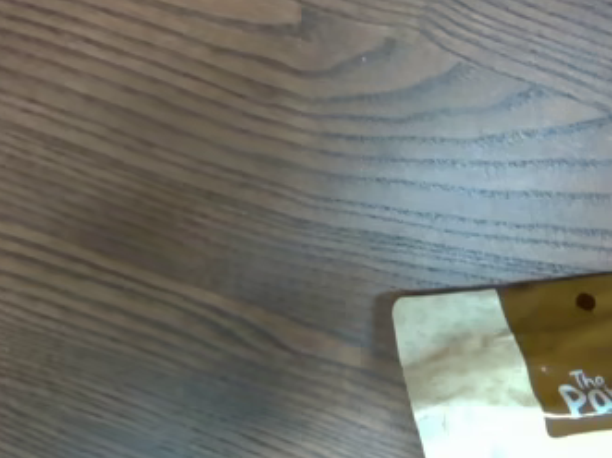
Operator: From this vantage point, how far off is pixel x=474, y=346, in centimetres?
Robot: Around 22.7 cm
Operator: Depth to pixel x=596, y=170, please. Use centimetres.
Robot: Around 25.0 cm
Operator: camera to pixel x=0, y=19 distance pls
Use centimetres.
Robot: Around 24.9 cm
Operator: How long would a straight line from pixel x=474, y=346 to pixel x=396, y=200 be, in centimetres?
Robot: Around 6.7 cm
Operator: Need depth of pixel x=466, y=253 from the camera. Use centimetres.
Robot: Around 25.2 cm
